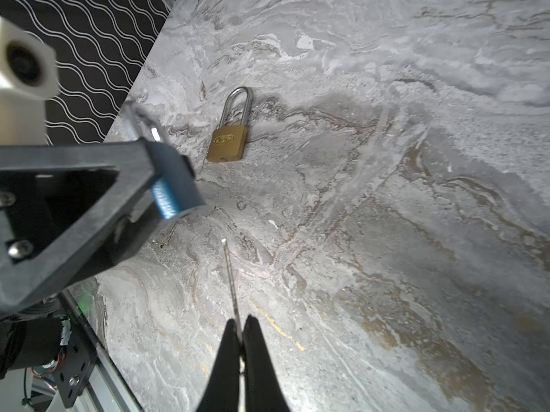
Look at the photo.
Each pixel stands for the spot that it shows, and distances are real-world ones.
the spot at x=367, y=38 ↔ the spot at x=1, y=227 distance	36.0cm.
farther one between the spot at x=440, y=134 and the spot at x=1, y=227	The spot at x=440, y=134.
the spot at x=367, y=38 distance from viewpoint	28.8cm.
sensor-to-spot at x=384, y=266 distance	20.8cm.
